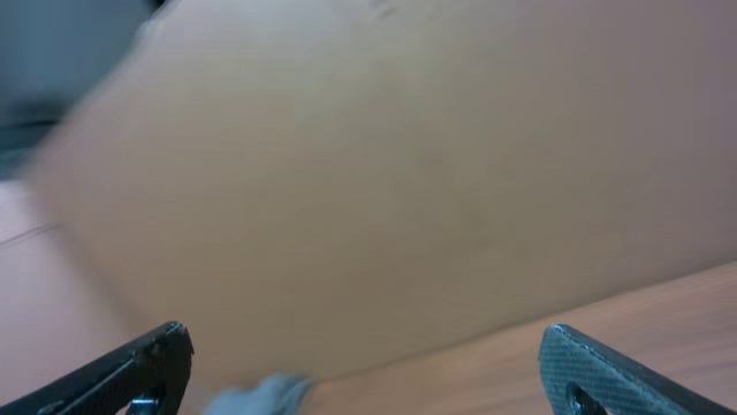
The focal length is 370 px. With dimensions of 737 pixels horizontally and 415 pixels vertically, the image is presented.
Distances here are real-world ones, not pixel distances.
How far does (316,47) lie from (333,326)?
52.4 cm

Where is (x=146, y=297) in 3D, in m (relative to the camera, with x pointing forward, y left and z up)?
(0.901, 0.530, -0.223)

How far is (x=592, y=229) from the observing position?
0.559 metres

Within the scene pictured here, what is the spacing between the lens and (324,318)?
0.761 meters

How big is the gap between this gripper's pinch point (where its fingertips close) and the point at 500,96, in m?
0.521

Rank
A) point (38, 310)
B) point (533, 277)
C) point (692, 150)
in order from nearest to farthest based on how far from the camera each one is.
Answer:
point (692, 150) → point (533, 277) → point (38, 310)

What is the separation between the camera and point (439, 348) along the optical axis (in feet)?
2.305

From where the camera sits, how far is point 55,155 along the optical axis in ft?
2.718

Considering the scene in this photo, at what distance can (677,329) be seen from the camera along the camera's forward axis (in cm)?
45.6

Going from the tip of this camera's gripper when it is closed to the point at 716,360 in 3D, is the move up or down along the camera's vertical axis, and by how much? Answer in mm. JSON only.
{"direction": "down", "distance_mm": 129}

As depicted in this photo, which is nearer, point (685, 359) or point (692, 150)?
point (685, 359)

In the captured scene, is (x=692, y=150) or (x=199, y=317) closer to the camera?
(x=692, y=150)

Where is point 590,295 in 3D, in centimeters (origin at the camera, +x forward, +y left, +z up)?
(59.0, -35.8, -14.3)

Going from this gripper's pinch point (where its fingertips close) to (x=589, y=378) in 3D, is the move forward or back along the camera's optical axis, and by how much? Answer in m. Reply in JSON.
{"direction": "back", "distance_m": 0.020}

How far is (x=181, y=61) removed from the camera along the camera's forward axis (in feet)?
2.166

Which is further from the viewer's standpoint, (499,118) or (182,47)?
(182,47)

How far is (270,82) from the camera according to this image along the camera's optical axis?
625 mm

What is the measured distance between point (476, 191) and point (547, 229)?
12.4cm

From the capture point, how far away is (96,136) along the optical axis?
0.776 meters

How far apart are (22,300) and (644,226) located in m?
1.210

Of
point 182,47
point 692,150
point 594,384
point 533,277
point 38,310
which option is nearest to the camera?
point 594,384

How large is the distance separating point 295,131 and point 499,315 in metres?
0.474

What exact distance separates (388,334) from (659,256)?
46.3 centimetres

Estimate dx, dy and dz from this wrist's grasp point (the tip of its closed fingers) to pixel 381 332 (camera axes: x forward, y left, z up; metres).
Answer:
(0.635, -0.033, -0.212)

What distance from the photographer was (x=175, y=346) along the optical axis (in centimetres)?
8.8

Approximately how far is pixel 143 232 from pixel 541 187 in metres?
0.810

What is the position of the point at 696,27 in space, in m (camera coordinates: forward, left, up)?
(0.450, -0.401, 0.217)
